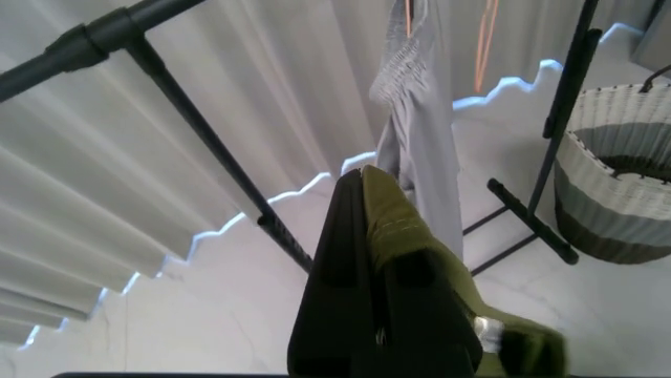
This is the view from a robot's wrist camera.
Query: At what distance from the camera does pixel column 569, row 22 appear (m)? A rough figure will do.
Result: 1.4 m.
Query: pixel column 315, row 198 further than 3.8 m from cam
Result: No.
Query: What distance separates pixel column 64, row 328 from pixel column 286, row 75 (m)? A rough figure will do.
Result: 1.6 m.
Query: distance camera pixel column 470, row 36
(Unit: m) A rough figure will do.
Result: 1.3 m.
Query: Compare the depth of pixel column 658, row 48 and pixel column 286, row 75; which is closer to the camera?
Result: Pixel column 286, row 75.
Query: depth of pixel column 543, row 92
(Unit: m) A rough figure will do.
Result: 1.6 m.
